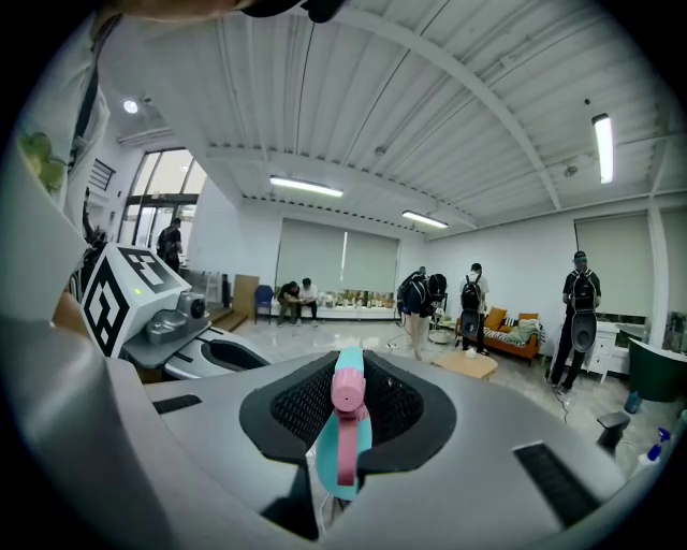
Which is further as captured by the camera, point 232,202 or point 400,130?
point 232,202

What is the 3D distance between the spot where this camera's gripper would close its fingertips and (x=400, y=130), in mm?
2247

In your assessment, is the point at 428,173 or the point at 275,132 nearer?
the point at 275,132

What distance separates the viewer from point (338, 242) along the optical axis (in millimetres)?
4446

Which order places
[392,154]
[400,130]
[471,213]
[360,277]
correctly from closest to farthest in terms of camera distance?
[400,130]
[392,154]
[471,213]
[360,277]

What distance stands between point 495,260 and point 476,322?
1977 millimetres

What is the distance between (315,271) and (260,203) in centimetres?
229.4

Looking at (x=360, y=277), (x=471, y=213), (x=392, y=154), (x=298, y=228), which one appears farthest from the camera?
(x=360, y=277)

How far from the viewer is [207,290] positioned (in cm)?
291.3

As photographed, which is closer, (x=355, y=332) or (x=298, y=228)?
(x=355, y=332)

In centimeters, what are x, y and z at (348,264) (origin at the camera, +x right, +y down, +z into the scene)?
(-3.1, -26.4, 456.4)

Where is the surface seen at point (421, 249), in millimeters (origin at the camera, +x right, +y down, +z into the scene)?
(2423, -823, 5178)

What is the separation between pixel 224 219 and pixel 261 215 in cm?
94.2

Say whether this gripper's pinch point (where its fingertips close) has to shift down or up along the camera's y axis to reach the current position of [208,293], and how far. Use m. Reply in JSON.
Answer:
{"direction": "down", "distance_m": 0.389}

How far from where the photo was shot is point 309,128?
155.2 cm

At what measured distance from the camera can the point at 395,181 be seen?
8.221 ft

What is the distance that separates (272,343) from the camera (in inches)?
94.35

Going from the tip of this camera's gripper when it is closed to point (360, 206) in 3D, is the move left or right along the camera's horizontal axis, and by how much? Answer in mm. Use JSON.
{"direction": "right", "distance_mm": 266}

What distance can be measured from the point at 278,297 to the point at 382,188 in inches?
123.12

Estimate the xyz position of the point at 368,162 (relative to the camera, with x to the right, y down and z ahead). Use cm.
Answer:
(28.7, -166.6, 213.9)

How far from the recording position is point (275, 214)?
3819 mm

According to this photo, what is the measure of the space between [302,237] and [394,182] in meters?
2.668

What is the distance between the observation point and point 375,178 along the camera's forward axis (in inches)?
94.70

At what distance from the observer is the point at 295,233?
13.374 ft

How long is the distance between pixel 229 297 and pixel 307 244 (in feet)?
7.816

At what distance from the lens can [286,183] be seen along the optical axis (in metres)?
2.273

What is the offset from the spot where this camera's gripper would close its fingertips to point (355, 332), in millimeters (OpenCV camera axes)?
(149, 1238, 3359)
